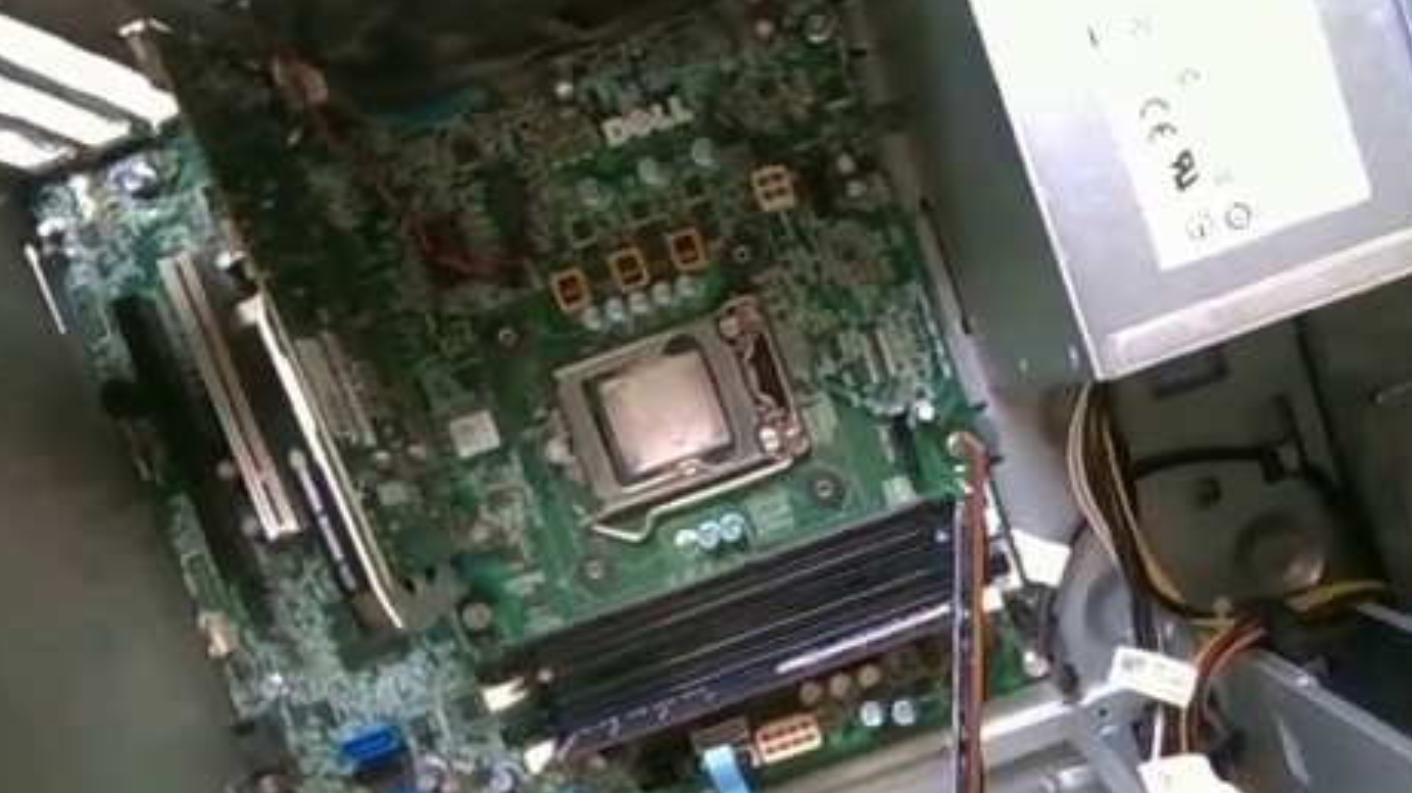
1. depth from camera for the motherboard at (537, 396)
approx. 367 mm
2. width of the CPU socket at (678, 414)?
approx. 68 mm
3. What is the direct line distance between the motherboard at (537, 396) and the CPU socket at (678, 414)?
approx. 44 mm
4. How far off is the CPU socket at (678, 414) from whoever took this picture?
approx. 363 mm
